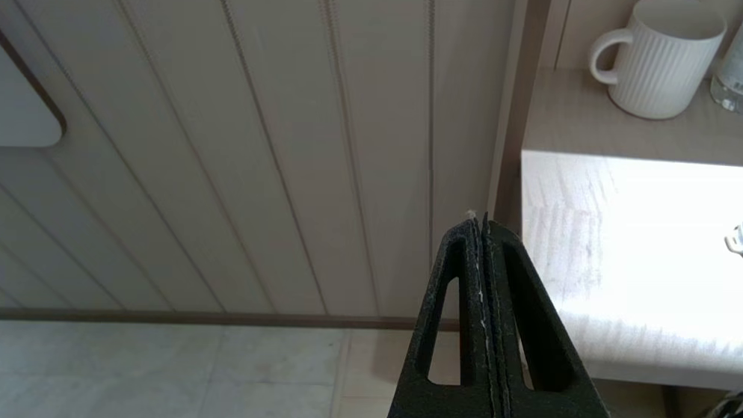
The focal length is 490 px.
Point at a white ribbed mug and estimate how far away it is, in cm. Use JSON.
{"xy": [670, 39], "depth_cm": 47.9}
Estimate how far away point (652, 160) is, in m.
0.500
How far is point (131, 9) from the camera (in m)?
0.607
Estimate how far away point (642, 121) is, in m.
0.538
